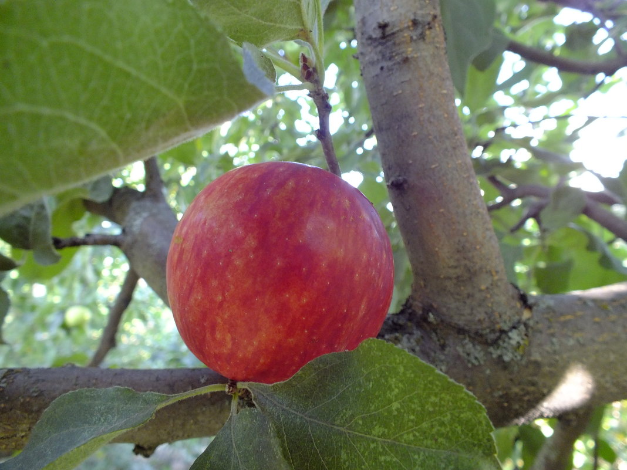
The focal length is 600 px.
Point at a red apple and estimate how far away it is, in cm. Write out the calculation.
Location: (277, 270)
Edges: (174, 320), (379, 220)
Apparent size = √((379 − 174)² + (320 − 220)²) = 228 px
Real size ≈ 7.4 cm
Depth = focal length × real size / apparent size = 600 × 7.4 / 228 = 19.5 cm
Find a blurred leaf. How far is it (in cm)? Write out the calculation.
Location: (43, 236)
Edges: (42, 200), (46, 264)
Apparent size = √((46 − 42)² + (264 − 200)²) = 64 px
Real size ≈ 3.3 cm
Depth = focal length × real size / apparent size = 600 × 3.3 / 64 = 30.9 cm
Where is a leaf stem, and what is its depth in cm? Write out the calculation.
Location: (283, 62)
Edges: (264, 48), (300, 75)
Apparent size = √((300 − 264)² + (75 − 48)²) = 45 px
Real size ≈ 1.6 cm
Depth = focal length × real size / apparent size = 600 × 1.6 / 45 = 21.3 cm
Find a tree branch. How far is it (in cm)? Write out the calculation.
Location: (322, 114)
Edges: (303, 54), (338, 175)
Apparent size = √((338 − 303)² + (175 − 54)²) = 126 px
Real size ≈ 4.4 cm
Depth = focal length × real size / apparent size = 600 × 4.4 / 126 = 21.0 cm
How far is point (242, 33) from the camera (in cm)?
19.8
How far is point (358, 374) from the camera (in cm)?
17.6
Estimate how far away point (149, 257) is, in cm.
31.9
